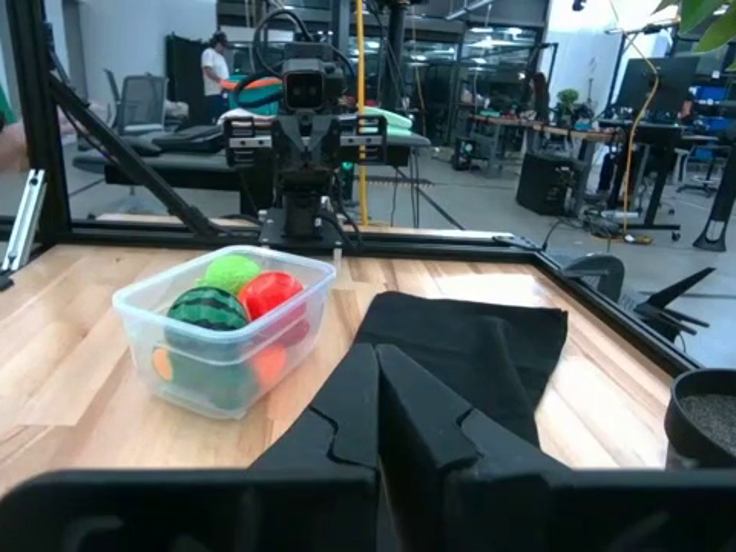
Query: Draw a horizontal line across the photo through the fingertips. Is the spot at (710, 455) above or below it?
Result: below
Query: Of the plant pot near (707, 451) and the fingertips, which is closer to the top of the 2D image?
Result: the fingertips
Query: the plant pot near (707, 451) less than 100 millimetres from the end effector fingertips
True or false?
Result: false
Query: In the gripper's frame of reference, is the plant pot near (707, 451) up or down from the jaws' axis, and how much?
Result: 104 millimetres down
